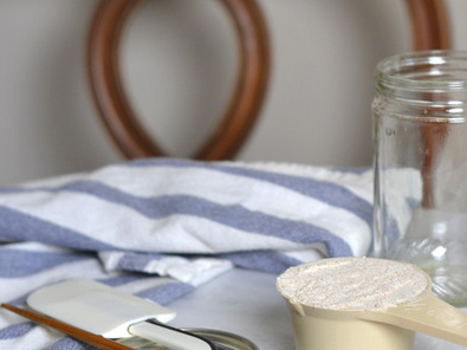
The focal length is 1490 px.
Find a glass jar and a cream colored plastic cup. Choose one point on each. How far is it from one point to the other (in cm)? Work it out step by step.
Glass jar: at (448, 169), depth ≈ 72.0 cm
Cream colored plastic cup: at (382, 331), depth ≈ 61.5 cm
Offset across the image ≈ 7.3 cm
Depth offset = 72.0 − 61.5 = 10.5 cm
Distance = √(offset across the image² + depth offset²) = √(7.3² + 10.5²) = 12.8 cm
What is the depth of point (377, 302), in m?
0.61
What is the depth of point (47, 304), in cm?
68.5
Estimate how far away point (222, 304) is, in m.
0.72
